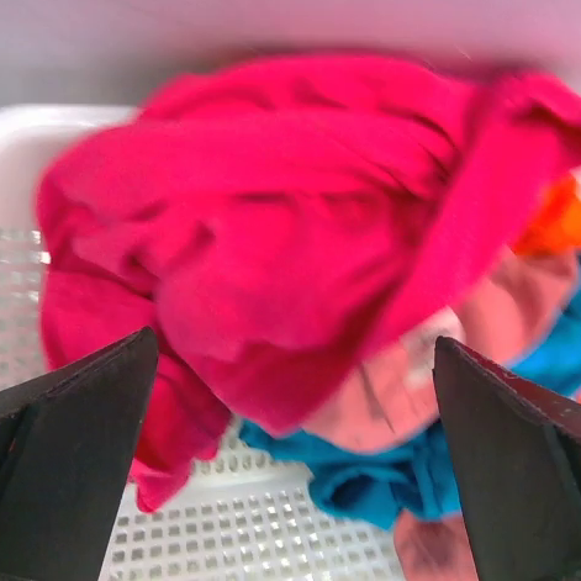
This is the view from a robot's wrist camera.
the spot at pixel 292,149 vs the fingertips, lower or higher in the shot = higher
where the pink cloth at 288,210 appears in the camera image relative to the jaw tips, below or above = above
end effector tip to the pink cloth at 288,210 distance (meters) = 0.06
